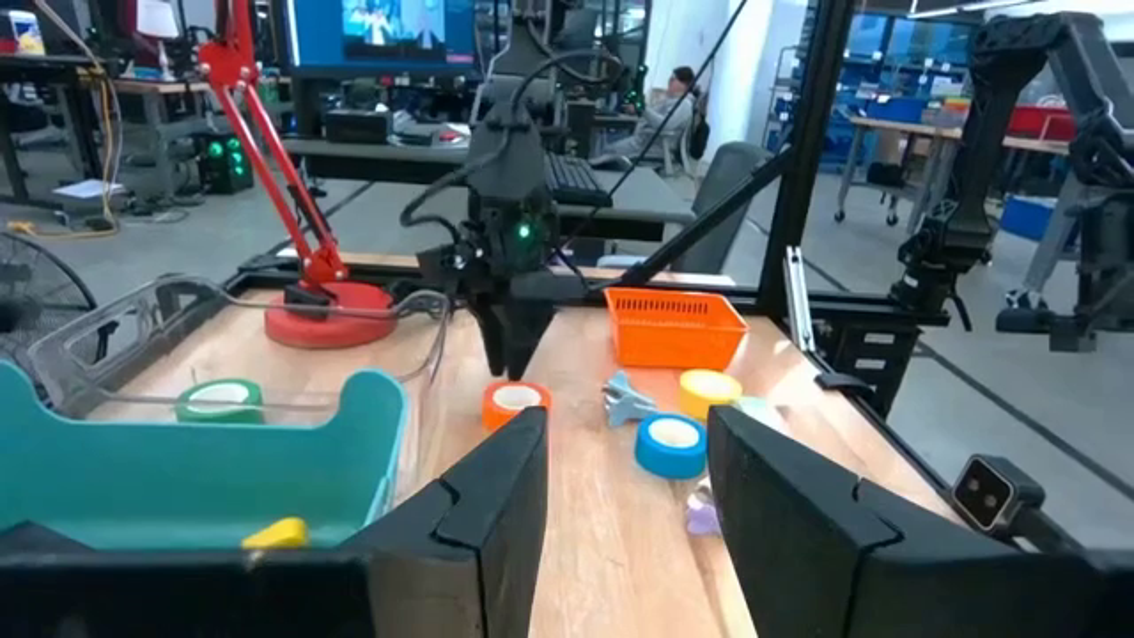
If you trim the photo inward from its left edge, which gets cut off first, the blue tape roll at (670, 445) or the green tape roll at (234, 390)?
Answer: the green tape roll
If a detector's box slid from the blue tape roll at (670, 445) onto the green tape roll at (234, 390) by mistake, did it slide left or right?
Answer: left
